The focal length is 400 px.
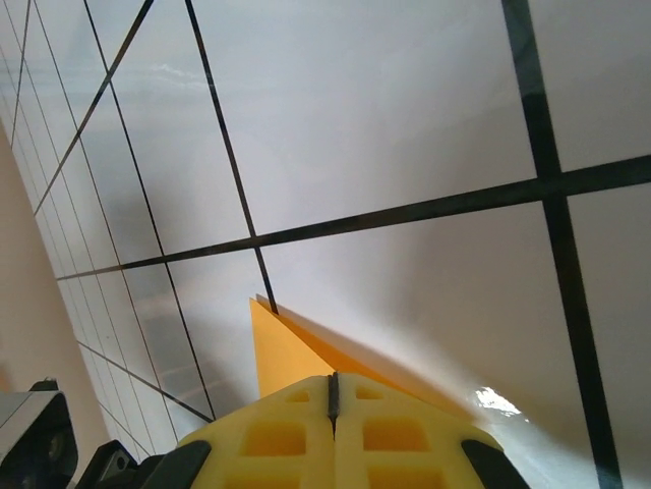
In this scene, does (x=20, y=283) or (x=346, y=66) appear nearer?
(x=346, y=66)

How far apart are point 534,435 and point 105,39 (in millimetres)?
239

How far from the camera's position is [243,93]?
125 millimetres

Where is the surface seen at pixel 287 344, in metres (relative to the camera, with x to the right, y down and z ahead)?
(-0.014, 0.034, 0.144)

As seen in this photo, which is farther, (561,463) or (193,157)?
(193,157)

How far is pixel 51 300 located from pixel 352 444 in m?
0.71

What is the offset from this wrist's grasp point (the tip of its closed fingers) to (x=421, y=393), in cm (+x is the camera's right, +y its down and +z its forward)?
(2.3, 0.3, 1.1)

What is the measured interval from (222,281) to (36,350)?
1.994ft

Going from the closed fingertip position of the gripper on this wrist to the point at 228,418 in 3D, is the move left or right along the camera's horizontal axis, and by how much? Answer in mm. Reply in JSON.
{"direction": "left", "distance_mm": 19}

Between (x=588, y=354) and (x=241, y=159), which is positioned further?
(x=241, y=159)

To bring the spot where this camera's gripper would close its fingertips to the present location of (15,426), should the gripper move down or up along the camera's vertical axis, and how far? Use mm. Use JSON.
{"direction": "down", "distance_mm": 30}

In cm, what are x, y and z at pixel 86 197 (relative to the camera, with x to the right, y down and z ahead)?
(-18.9, -4.1, 31.6)

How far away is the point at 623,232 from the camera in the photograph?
0.06 m

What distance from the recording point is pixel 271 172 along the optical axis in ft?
0.41

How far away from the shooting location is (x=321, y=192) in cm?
11.1

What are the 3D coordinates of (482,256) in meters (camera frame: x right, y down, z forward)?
(0.032, 0.001, 0.081)

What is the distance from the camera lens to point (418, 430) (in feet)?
0.22

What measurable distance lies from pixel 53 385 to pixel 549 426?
191 millimetres

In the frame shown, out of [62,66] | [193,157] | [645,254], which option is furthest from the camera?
[62,66]

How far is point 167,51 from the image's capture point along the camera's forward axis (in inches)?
6.07

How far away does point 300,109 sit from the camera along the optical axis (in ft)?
0.35

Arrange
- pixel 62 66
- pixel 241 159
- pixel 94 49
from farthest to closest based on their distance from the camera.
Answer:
pixel 62 66 > pixel 94 49 > pixel 241 159

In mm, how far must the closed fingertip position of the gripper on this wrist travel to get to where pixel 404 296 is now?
29

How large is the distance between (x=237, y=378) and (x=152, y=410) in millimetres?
211

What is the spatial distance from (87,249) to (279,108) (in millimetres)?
329

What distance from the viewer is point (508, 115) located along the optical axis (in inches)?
2.76

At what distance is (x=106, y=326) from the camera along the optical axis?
1.320ft
